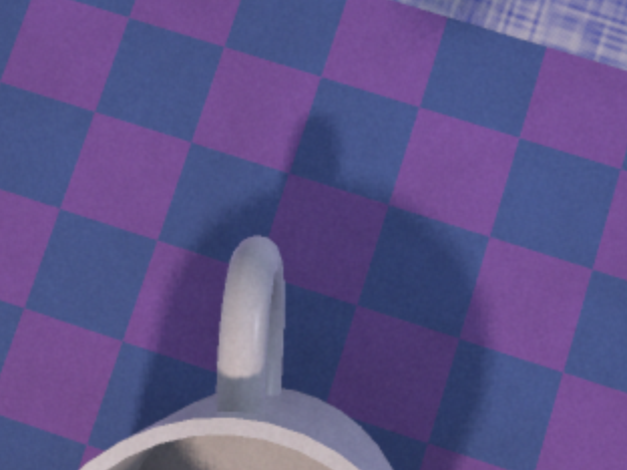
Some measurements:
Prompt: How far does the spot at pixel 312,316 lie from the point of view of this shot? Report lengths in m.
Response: 0.27 meters

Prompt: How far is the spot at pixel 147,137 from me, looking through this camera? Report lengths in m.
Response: 0.28 meters

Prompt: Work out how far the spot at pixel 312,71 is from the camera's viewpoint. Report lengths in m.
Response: 0.28 meters

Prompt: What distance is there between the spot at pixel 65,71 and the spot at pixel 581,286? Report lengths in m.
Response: 0.16 meters

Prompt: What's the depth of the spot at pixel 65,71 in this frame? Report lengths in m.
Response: 0.28 meters

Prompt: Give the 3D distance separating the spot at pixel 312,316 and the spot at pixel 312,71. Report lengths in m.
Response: 0.07 meters

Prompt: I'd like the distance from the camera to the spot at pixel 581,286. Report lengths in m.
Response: 0.27 meters

